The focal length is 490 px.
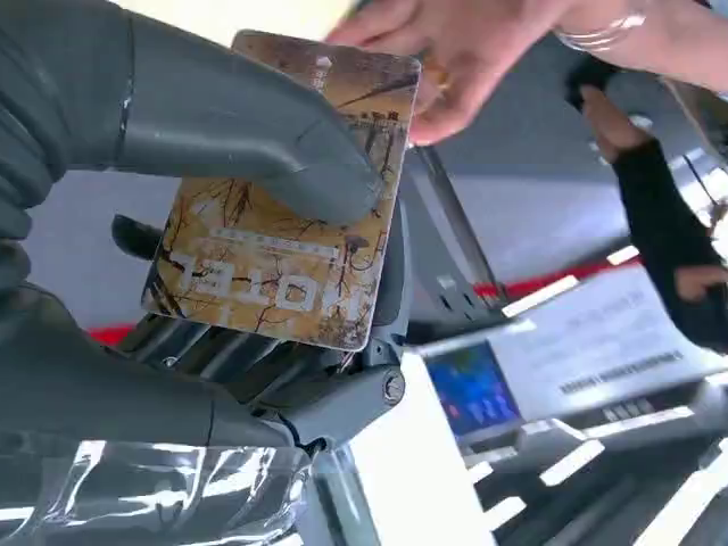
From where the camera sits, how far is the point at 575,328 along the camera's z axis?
693.2 centimetres

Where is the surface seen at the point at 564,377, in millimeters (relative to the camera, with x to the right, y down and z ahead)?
(2937, 1526, 7170)

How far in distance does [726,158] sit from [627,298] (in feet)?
17.207

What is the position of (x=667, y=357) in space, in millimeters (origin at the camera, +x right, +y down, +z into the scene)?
(3739, 1047, 6017)

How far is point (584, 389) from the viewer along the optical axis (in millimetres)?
6962

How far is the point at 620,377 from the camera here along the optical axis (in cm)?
652.8

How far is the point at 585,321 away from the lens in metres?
6.796

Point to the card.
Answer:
(279, 216)

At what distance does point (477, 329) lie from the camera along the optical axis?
1.293 meters

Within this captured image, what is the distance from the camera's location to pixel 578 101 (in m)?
2.498

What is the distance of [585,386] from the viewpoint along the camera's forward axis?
6934mm

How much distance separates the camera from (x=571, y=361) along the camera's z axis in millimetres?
7045
